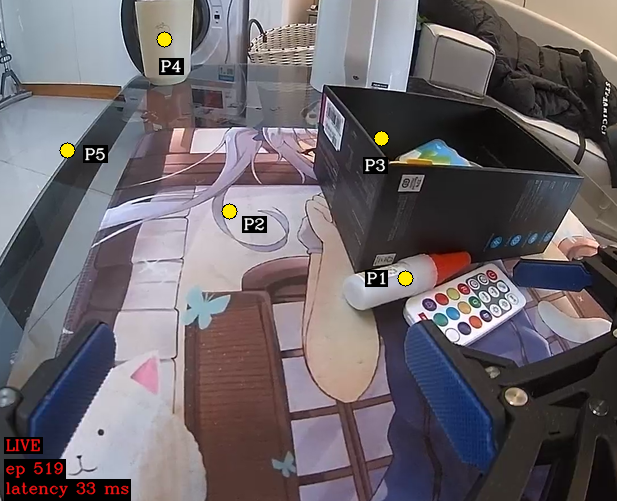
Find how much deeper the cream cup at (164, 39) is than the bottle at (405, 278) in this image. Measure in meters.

0.20 m more distance.

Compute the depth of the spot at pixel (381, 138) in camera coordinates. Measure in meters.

The spot at pixel (381, 138) sits about 0.27 m away.

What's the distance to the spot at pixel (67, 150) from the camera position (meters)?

Around 1.11 m.

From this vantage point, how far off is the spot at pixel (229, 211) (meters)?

Estimated at 0.23 m.

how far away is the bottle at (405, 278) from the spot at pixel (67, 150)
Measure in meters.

It comes to 1.43 m.

